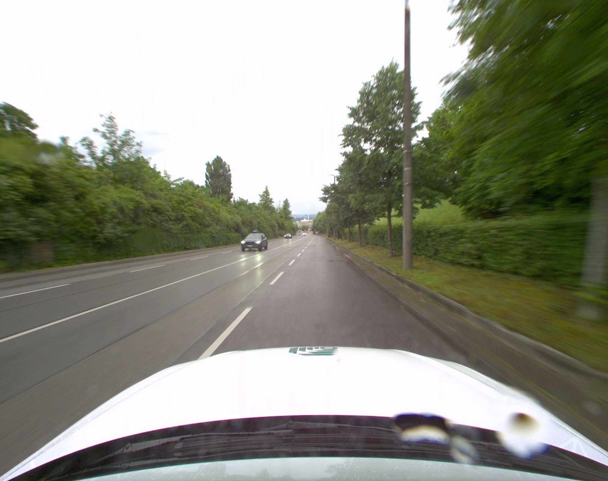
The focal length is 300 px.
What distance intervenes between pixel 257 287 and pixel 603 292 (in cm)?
738

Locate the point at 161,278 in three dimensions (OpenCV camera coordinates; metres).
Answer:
(-5.13, 1.36, 10.87)

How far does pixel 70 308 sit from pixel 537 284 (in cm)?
929

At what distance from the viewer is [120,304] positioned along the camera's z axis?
6.85m

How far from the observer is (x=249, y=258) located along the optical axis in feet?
63.7

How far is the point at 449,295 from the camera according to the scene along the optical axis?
5597 mm

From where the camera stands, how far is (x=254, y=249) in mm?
28492

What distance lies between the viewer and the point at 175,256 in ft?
71.8

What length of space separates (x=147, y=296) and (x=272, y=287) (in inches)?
129

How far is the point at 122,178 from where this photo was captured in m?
23.0

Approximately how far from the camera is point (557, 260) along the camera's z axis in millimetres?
4802

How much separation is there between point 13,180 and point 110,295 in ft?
27.7

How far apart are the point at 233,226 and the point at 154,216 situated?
2231 centimetres

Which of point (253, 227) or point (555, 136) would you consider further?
point (253, 227)

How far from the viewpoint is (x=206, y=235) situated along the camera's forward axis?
31818mm

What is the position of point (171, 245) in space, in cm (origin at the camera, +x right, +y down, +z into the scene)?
(-1065, 39, 2432)

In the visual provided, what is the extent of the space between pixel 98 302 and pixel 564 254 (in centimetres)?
929

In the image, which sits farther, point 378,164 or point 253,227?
point 253,227

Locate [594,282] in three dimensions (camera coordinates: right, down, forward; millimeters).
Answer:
(3477, 498, 3511)

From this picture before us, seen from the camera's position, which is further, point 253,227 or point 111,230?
point 253,227

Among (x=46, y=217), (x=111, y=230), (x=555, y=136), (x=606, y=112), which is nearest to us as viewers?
(x=606, y=112)

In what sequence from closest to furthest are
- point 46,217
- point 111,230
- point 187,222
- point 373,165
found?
point 373,165 < point 46,217 < point 111,230 < point 187,222

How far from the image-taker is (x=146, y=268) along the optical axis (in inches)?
570
